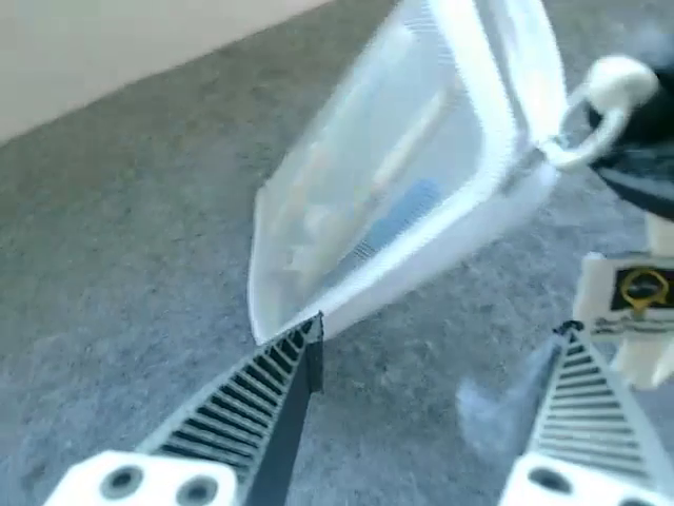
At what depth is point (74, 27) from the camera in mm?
421

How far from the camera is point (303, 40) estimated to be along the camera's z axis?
1.392 ft

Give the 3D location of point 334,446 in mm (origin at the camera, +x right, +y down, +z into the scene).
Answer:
(0, 107, 260)

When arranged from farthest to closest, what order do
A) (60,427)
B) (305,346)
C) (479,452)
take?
(60,427) > (479,452) > (305,346)

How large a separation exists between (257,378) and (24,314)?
1.083 ft

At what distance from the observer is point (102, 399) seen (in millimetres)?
310

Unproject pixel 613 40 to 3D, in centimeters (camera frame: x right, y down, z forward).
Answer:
(20.0, -15.0, 34.0)

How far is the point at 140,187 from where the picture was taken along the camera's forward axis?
0.391m

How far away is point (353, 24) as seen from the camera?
417 mm

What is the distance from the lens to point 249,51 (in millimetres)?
436

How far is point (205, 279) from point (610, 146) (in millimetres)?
275

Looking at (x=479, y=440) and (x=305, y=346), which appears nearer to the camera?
(x=305, y=346)

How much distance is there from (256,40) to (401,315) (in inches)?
11.87

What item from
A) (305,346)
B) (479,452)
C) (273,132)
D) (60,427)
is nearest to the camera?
(305,346)

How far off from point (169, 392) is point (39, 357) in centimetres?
11.1

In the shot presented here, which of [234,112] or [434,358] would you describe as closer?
[434,358]

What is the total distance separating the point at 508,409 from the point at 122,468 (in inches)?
8.51

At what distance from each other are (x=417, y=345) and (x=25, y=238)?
333 millimetres

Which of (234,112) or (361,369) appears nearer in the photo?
(361,369)

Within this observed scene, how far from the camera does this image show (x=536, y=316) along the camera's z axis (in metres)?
0.264

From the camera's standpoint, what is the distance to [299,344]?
12.5cm

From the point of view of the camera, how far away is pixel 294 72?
408mm

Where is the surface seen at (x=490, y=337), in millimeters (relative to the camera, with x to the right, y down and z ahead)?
(87, 49, 265)
